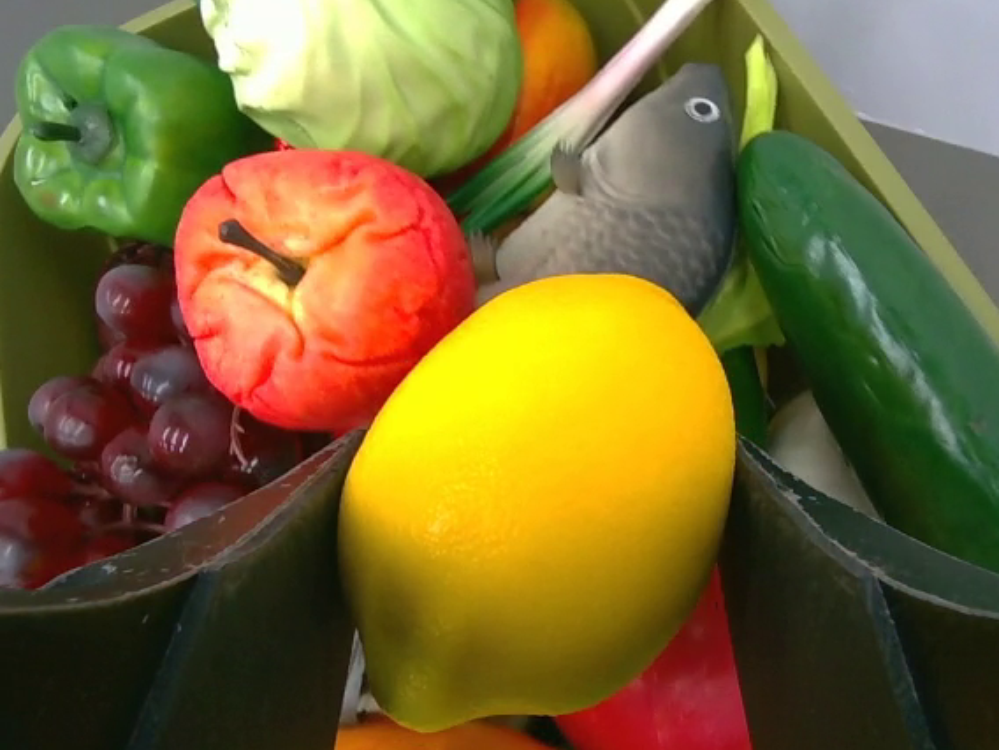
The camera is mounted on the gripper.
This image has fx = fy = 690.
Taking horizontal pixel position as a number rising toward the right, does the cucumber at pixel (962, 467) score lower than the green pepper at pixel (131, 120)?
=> no
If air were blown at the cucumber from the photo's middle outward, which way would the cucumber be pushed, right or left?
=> right
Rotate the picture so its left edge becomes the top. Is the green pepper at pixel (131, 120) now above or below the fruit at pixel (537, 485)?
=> above
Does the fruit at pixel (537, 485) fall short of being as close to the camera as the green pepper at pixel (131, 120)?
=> no
